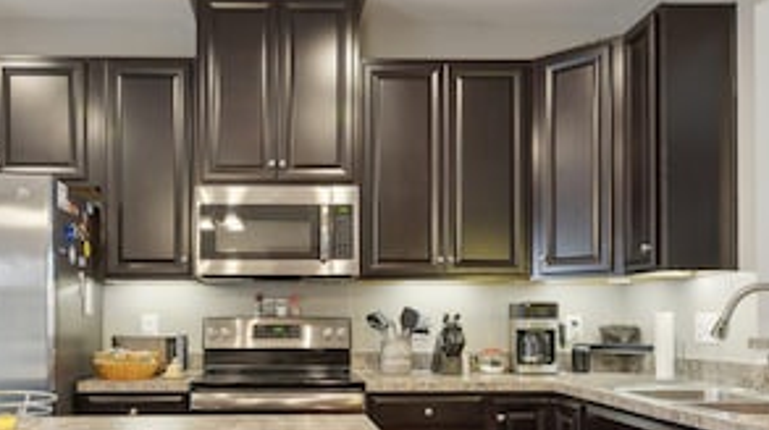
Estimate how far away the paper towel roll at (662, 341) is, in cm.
336.3
